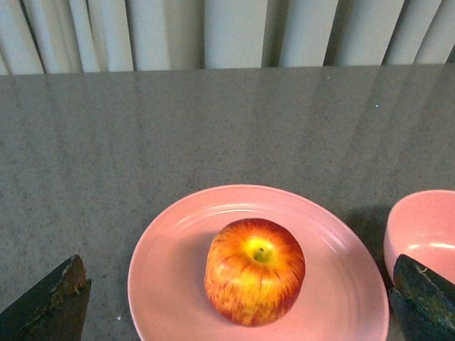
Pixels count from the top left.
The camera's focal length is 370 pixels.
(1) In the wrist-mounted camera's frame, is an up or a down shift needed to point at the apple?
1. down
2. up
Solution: 1
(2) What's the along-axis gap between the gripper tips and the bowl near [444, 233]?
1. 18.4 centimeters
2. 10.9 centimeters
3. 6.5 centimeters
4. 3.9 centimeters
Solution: 1
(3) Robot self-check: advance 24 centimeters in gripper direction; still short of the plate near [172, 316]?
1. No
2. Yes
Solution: 1
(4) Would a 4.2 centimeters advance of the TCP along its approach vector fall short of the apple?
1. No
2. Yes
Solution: 2
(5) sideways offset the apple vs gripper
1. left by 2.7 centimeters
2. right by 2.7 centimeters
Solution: 2
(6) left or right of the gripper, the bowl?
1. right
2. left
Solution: 1
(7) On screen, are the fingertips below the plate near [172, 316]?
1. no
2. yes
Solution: 1
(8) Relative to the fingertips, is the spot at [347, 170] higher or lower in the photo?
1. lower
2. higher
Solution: 2
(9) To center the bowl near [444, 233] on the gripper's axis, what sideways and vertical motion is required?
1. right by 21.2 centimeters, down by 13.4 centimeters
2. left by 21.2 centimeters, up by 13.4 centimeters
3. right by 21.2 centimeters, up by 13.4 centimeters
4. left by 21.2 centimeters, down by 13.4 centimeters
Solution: 1
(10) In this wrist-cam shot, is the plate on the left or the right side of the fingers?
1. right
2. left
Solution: 2
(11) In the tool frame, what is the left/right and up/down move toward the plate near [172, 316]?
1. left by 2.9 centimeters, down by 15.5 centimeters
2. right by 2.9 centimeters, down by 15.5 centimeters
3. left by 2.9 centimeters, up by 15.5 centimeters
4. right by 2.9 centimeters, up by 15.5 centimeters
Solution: 1
